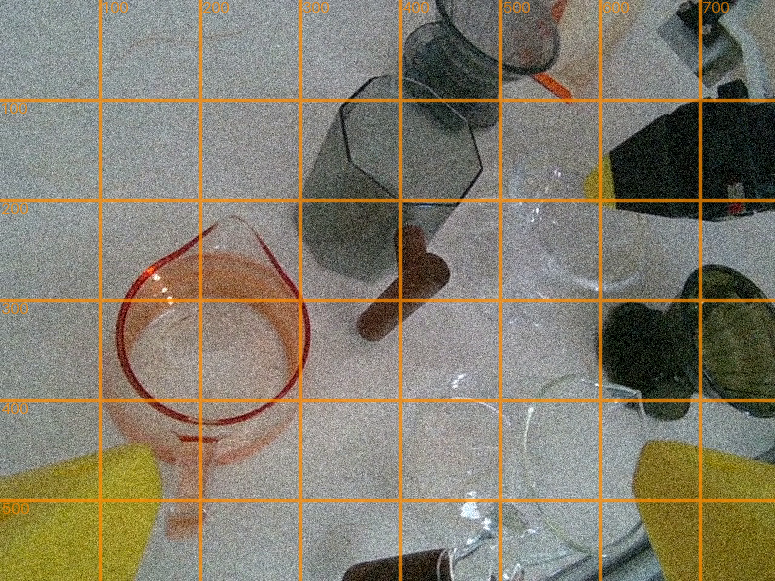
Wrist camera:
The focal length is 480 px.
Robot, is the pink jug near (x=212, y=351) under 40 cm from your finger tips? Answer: Yes
